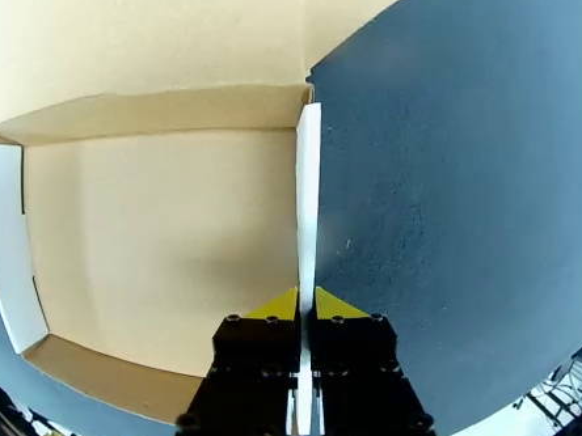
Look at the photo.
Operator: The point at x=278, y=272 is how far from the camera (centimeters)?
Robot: I'd say 13.6 centimeters.
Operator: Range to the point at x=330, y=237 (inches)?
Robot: Its depth is about 5.3 inches.
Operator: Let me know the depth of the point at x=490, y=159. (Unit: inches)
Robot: Depth: 5.1 inches.
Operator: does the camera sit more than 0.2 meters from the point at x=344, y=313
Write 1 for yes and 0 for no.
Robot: 0
